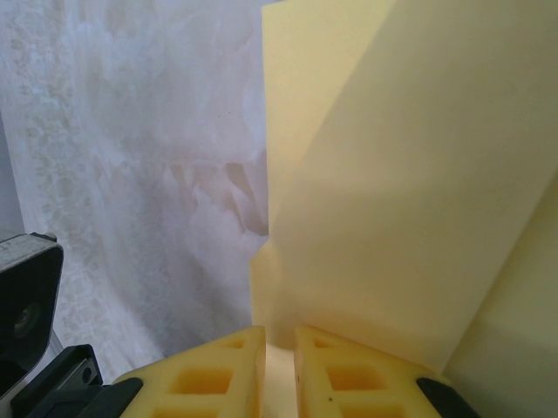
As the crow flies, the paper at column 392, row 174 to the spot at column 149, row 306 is 15 cm.
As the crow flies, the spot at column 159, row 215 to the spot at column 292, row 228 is 8 cm.
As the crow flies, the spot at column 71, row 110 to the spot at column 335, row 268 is 21 cm.
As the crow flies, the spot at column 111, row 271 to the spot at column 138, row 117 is 11 cm.
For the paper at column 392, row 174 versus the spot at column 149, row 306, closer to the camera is the paper at column 392, row 174.
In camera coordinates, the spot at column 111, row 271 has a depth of 21 cm.
